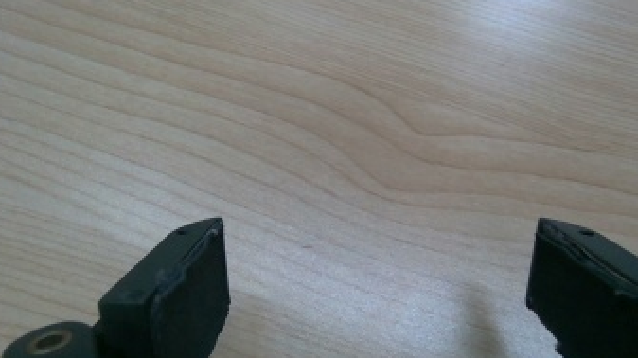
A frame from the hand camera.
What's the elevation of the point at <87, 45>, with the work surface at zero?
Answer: about 0.000 meters
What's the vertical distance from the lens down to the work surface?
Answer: about 0.118 meters
